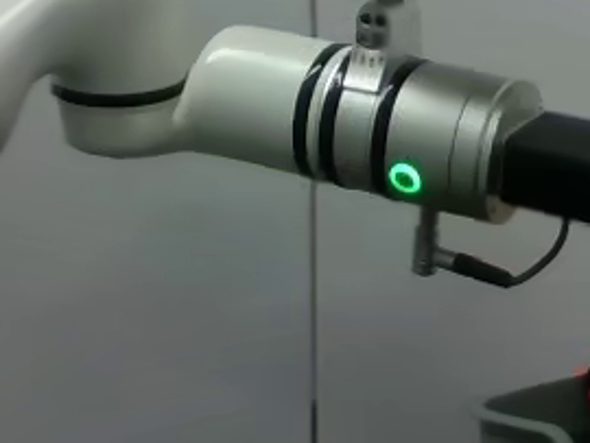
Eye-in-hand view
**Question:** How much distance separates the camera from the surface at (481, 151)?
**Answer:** 52.8 cm

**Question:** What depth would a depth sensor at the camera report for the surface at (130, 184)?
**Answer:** 82.2 cm

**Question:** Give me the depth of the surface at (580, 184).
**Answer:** 51.6 cm

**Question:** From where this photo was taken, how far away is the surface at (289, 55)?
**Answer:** 57.1 cm

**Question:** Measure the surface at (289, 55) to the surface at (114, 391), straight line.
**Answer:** 32.8 cm

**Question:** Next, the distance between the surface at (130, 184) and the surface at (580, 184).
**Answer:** 37.3 cm

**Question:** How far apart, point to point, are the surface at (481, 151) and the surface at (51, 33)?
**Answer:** 18.7 cm

